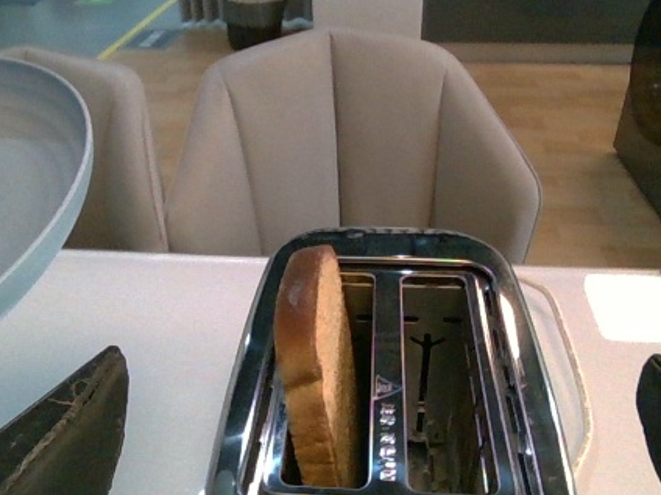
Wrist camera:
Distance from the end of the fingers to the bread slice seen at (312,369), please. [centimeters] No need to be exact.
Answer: 17
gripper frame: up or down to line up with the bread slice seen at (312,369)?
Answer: down
